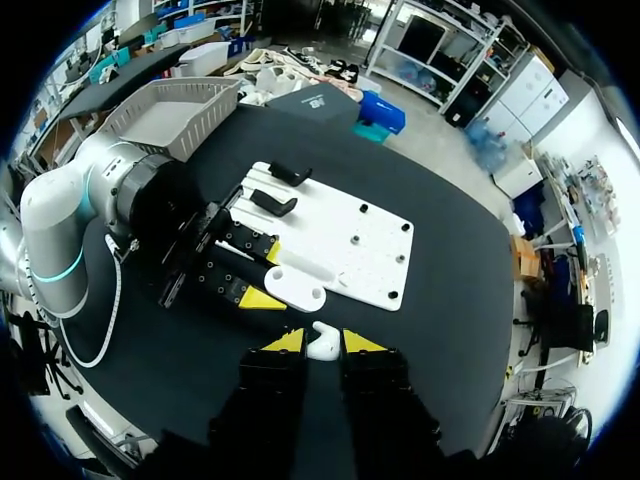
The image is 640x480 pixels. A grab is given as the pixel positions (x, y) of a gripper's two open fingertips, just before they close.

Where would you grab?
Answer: [[266, 219], [278, 197]]

